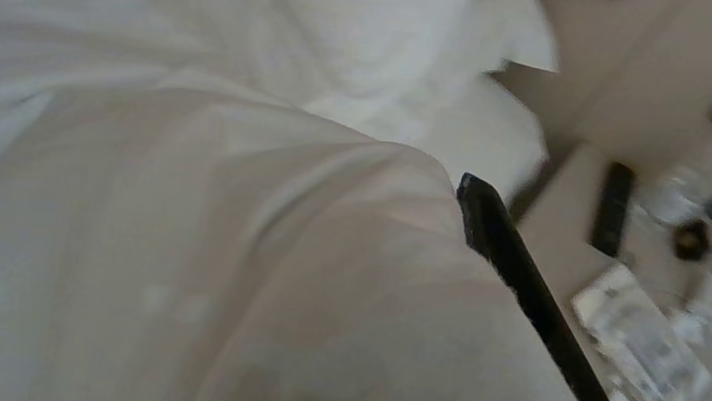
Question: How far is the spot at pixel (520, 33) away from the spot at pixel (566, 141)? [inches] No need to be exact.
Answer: 9

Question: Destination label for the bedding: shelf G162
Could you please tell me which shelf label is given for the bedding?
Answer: Shelf G162

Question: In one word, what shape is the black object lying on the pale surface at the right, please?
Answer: Rectangular

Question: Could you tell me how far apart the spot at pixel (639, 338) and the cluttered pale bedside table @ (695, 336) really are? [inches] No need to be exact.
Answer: 4

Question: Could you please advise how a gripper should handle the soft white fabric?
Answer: Pinch a fold of it gently and lift slowly so it doesn't snag.

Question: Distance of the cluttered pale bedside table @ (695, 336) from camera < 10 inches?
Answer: no

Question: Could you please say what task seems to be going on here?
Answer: The gripper seems to be moving close to or handling the white bedding, though the exact task is unclear.

